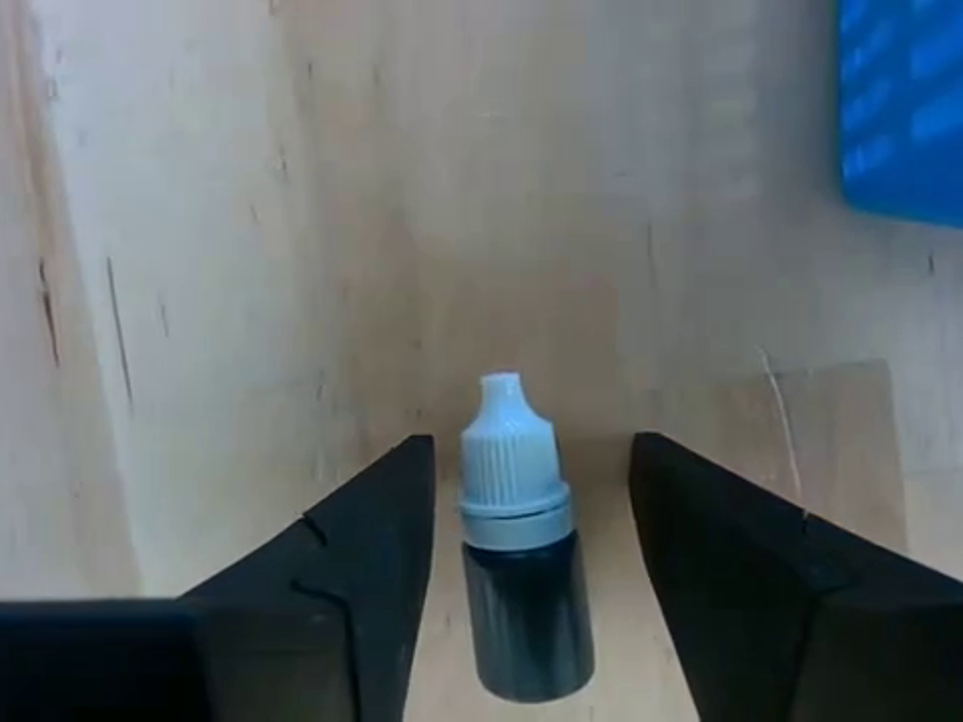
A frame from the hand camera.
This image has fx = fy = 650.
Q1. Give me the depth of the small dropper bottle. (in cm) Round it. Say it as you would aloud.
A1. Nine centimetres

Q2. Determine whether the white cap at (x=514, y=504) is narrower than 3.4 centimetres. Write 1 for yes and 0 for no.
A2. 1

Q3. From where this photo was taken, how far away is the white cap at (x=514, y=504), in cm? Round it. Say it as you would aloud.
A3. Nine centimetres

